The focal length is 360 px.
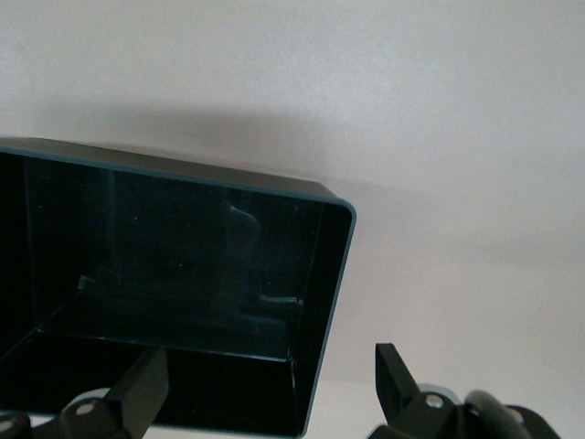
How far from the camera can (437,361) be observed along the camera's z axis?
44.2 cm

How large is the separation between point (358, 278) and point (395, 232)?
6.6 centimetres

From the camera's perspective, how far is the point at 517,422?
91 mm

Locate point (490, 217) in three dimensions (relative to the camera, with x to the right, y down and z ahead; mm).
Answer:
(214, -4, 385)

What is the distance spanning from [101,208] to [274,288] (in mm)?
204

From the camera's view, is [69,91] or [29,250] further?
[29,250]

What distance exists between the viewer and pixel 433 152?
362mm

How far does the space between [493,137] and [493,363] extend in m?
0.285

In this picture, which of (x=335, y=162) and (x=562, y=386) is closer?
(x=335, y=162)

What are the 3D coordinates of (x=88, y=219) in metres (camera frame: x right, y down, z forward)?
(-0.218, -0.002, 0.371)

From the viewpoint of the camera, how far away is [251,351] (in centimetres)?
42.7

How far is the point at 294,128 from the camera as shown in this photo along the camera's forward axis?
35.0 centimetres

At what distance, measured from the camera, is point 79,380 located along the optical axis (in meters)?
0.363

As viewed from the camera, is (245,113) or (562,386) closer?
(245,113)

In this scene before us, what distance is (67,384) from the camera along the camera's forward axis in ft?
1.170

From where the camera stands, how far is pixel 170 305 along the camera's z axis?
0.405m

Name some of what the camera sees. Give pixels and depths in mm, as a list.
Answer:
- box (182,292): 400 mm
